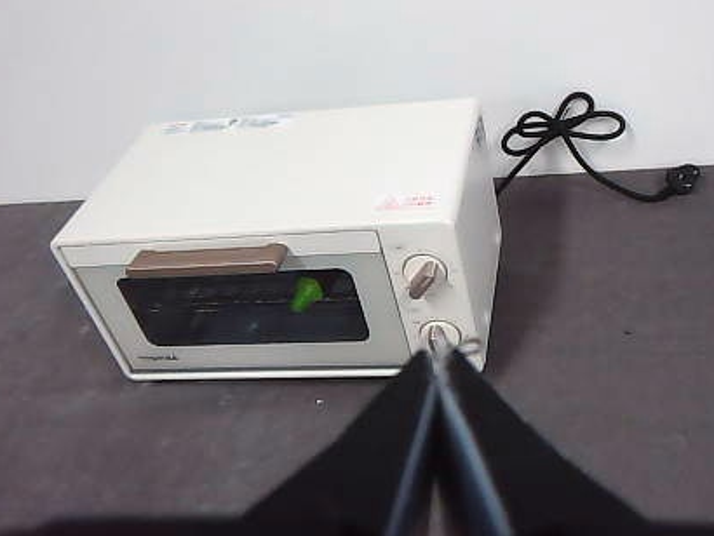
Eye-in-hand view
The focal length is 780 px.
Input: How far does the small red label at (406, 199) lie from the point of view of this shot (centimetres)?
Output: Roughly 64.5 cm.
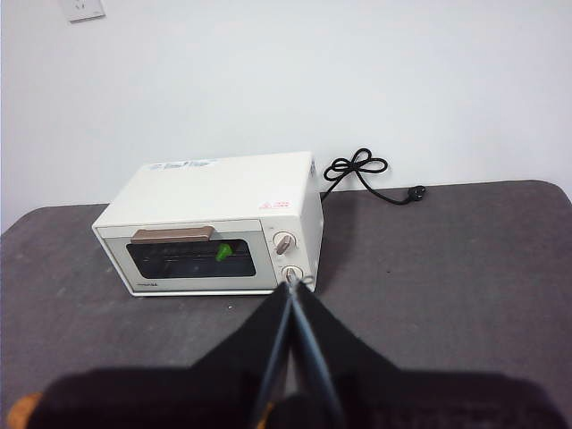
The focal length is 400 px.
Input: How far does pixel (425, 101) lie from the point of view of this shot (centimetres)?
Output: Roughly 87.2 cm.
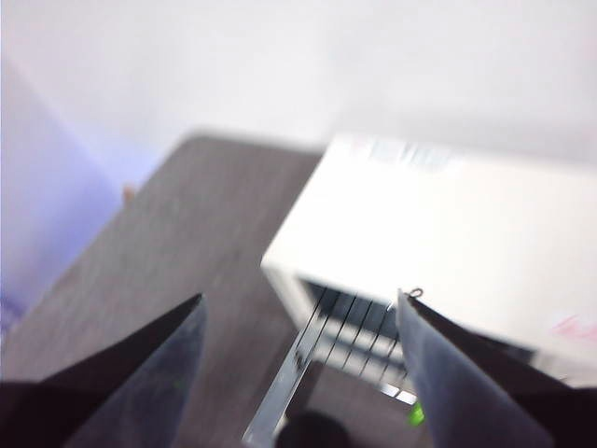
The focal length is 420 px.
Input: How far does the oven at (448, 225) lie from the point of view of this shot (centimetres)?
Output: Roughly 44.4 cm.
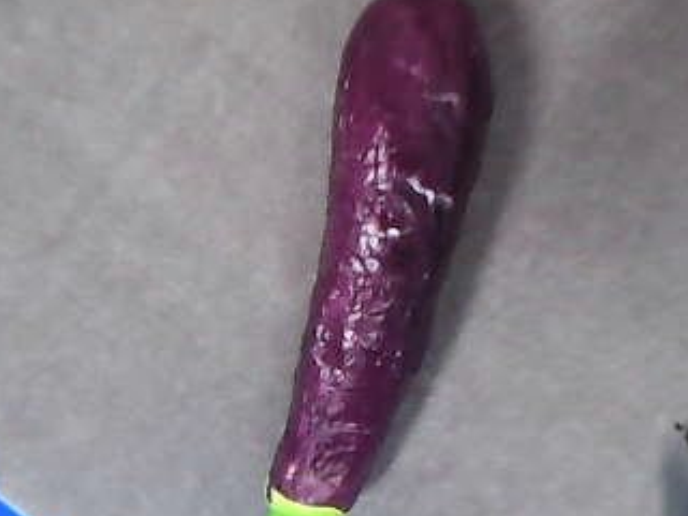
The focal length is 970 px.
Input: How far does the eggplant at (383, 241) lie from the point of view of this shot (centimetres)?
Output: Roughly 25.7 cm.
